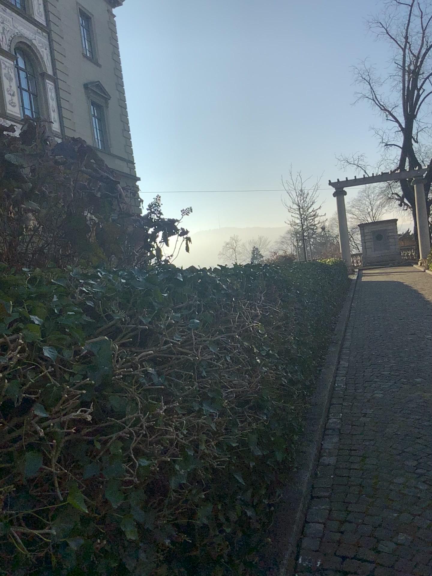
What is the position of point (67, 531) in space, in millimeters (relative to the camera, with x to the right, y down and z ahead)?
(-324, 547, 1050)

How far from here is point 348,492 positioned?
3062 mm

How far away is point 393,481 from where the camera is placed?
3135mm

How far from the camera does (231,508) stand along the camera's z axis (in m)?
1.90

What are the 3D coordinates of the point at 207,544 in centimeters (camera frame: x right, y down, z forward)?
(-3, 94, 171)

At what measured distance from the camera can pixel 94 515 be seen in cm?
116

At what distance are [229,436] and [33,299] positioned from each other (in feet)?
3.73

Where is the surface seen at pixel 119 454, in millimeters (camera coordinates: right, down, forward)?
(-270, 487, 1349)

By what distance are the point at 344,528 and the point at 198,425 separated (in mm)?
1415

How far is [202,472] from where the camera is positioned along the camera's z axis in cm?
163

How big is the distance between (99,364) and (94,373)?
3cm

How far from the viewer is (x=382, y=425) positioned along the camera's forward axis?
4078mm

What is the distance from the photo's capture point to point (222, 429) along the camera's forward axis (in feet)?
6.90

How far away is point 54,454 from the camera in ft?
3.62

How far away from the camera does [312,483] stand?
3217 millimetres
